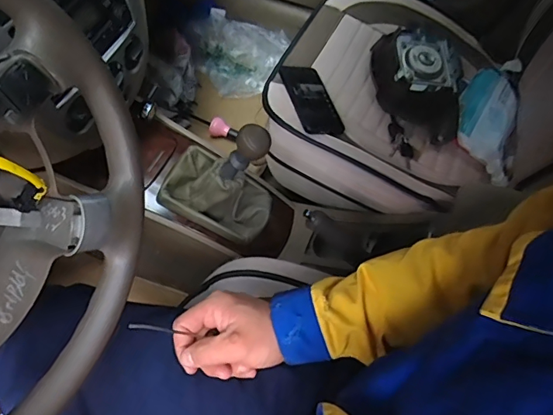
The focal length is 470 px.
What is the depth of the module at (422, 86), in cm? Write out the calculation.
Edge pixels: (431, 33), (431, 144)
Physical size across the view ≈ 21.2 cm
Size in the image = 144 − 33 = 111 px
Distance = focal length × physical size / size in the image = 470 × 21.2 / 111 = 89.8 cm
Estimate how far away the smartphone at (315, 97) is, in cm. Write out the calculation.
Edge pixels: (295, 66), (328, 135)
Physical size across the view ≈ 13.6 cm
Size in the image = √((328 − 295)² + (135 − 66)²) = 76 px
Distance = focal length × physical size / size in the image = 470 × 13.6 / 76 = 84.1 cm
